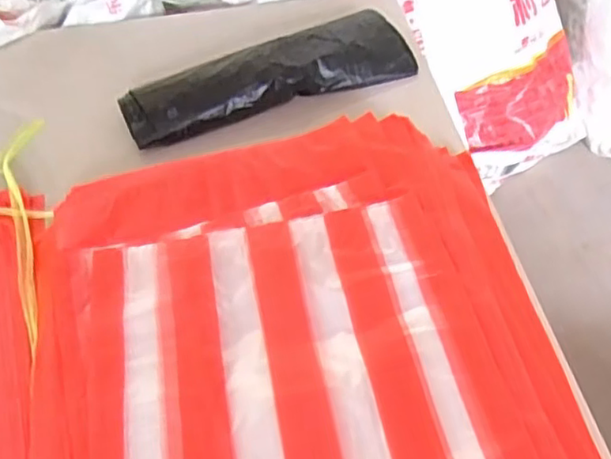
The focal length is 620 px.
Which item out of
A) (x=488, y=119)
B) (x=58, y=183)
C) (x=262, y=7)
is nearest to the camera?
(x=58, y=183)

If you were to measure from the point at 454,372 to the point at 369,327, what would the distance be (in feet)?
0.244

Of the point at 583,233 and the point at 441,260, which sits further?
the point at 583,233

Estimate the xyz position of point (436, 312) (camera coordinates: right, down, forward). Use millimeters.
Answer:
(107, 67, 508)

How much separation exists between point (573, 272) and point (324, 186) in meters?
0.685

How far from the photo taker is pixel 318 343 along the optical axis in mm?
500

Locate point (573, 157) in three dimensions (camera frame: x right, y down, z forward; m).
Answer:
(0.537, -0.145, 1.254)

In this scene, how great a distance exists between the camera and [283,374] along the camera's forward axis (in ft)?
1.592

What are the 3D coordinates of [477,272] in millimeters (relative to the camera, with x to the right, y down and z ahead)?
(150, 38, 546)

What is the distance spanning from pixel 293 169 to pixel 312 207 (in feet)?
0.170

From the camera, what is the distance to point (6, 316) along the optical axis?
552mm

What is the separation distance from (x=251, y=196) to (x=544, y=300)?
2.149 ft

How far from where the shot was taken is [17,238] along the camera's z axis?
60.5 cm

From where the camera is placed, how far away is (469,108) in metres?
1.082

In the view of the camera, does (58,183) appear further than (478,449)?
Yes

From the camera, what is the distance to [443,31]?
1038 millimetres

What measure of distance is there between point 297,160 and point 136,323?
0.222 metres

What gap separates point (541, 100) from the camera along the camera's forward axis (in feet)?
3.554

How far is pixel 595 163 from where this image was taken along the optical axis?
125.0 centimetres

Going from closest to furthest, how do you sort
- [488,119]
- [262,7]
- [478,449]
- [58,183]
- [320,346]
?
[478,449] → [320,346] → [58,183] → [262,7] → [488,119]

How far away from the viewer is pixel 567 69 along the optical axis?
1130mm

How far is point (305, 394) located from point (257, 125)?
36.0 cm

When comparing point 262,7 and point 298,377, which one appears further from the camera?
point 262,7
